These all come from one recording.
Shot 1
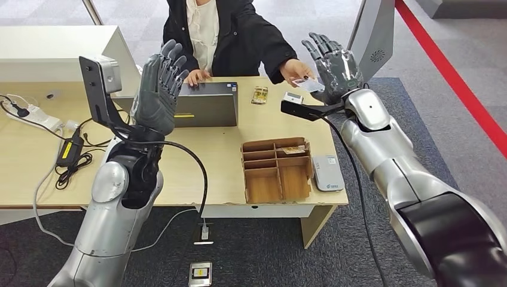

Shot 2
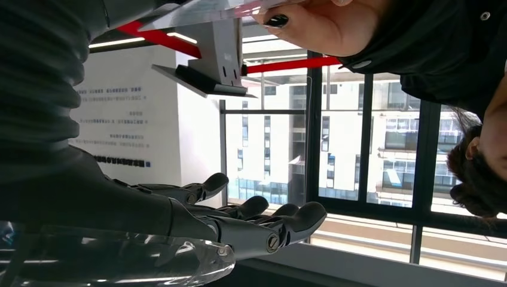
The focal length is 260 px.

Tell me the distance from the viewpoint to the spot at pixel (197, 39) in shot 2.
1.23 m.
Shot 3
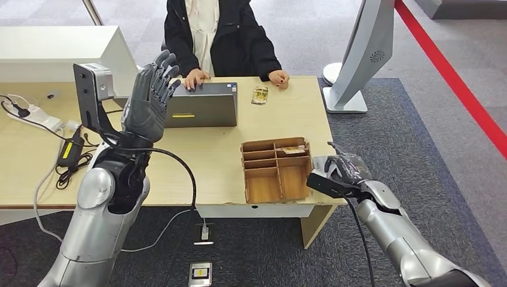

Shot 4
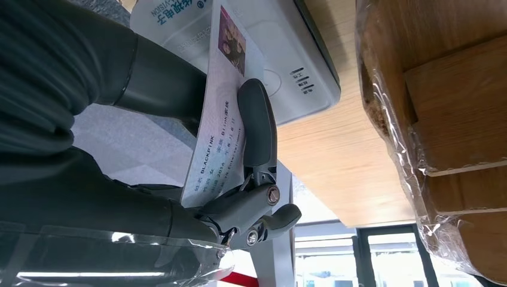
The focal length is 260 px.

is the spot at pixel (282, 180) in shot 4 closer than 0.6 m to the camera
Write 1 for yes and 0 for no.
0
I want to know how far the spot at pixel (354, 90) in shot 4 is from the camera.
0.21 m.
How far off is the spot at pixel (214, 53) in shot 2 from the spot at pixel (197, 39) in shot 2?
0.12 m.
